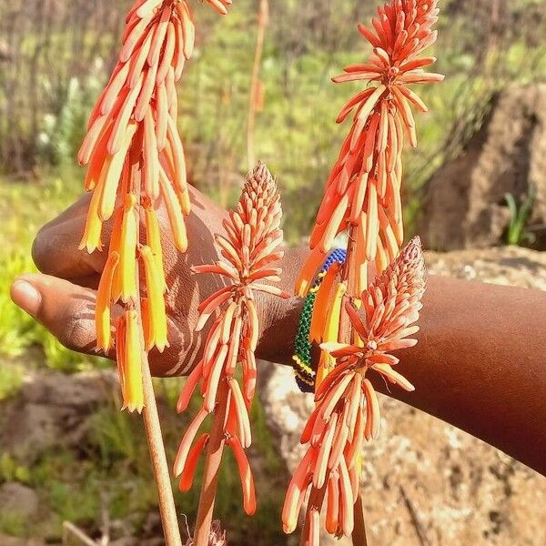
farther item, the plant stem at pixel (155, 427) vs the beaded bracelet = beaded bracelet
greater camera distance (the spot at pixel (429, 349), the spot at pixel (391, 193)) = spot at pixel (429, 349)
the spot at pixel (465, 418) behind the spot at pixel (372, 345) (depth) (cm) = 16.9
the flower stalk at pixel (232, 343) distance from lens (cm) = 38.6
